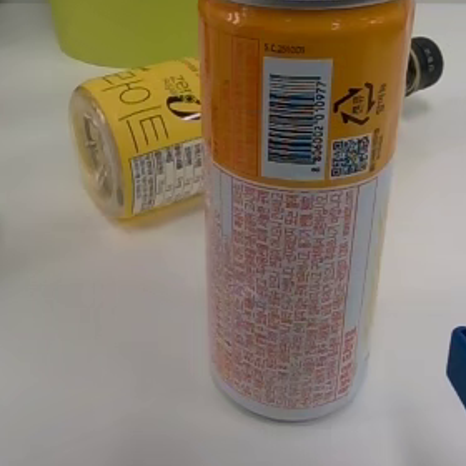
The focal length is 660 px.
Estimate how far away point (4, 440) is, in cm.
20.1
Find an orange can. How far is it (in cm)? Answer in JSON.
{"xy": [303, 84], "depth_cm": 14.3}
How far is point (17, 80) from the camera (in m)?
0.455
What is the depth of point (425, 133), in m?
0.372
